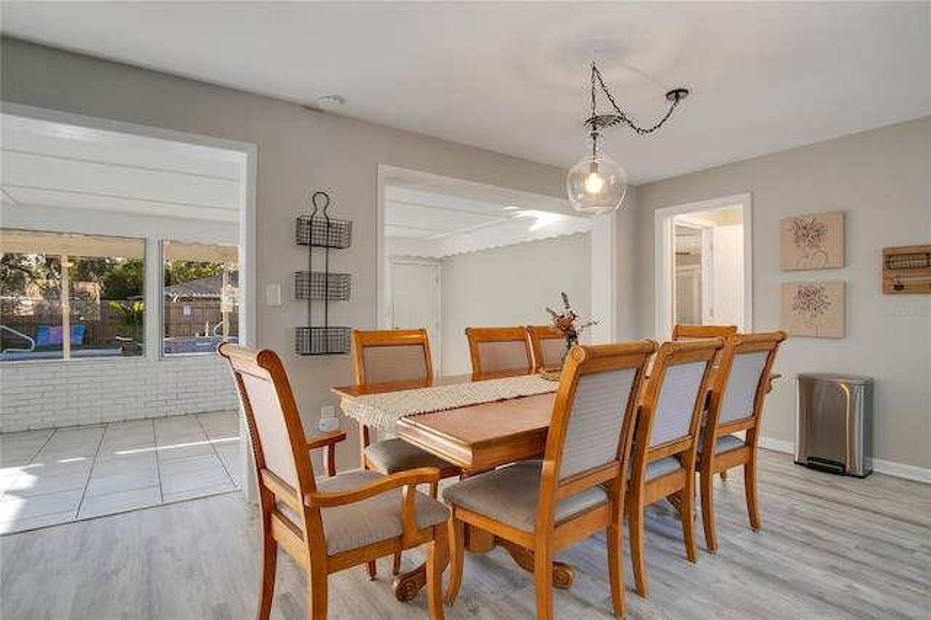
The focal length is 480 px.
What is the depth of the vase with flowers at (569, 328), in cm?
245.4
